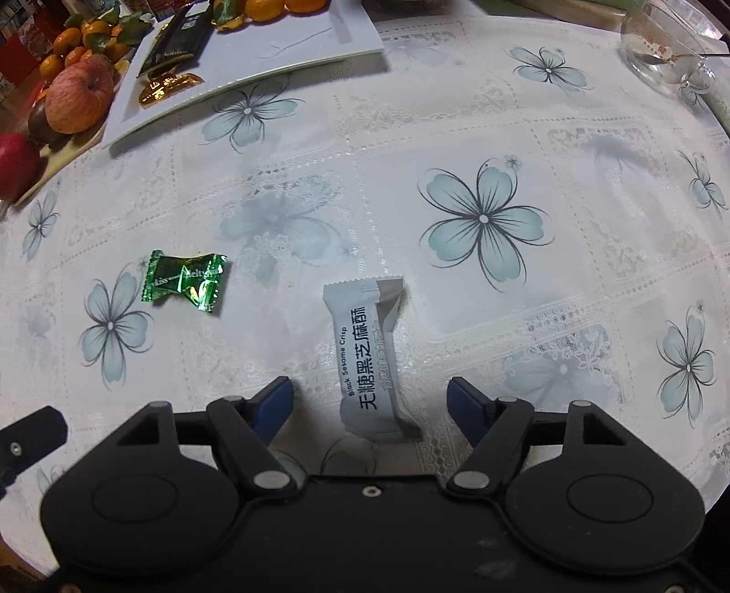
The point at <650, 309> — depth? 16.8 centimeters
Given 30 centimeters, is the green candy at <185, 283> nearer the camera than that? Yes
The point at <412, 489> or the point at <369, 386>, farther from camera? The point at <369, 386>
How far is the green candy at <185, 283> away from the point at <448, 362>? 15.0 centimeters
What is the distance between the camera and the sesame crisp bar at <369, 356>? 15.2 centimeters
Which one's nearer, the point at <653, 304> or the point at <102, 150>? The point at <653, 304>
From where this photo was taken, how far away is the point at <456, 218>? 18.7 centimeters
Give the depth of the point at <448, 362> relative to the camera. 16.8 centimeters
